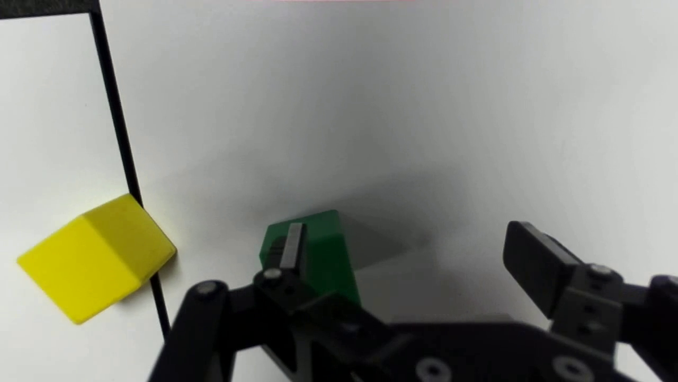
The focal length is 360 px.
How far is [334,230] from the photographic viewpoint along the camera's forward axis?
0.208 metres

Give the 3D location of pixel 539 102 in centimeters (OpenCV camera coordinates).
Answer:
(13.6, -5.8, 23.9)

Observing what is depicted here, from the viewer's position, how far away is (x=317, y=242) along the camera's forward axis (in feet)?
0.659

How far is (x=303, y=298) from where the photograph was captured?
104 millimetres

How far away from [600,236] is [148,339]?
340 millimetres

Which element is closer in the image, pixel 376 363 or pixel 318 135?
pixel 376 363

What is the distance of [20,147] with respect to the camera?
230 mm

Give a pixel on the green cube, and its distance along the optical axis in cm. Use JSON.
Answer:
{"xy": [329, 260], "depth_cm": 20.3}

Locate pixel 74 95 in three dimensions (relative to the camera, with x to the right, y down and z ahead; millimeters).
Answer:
(-160, -58, 224)

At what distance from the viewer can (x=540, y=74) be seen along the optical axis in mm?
235

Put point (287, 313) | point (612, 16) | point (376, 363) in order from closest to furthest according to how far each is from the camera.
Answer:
1. point (376, 363)
2. point (287, 313)
3. point (612, 16)

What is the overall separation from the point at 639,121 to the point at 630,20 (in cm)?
6.6

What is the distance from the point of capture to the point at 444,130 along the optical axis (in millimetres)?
240

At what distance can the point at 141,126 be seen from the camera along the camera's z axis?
0.751 ft

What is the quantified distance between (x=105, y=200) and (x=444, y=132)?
22.9 centimetres

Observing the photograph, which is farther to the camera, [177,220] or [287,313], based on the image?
[177,220]

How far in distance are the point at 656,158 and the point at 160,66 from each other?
33.6 centimetres

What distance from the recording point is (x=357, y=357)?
0.075 meters
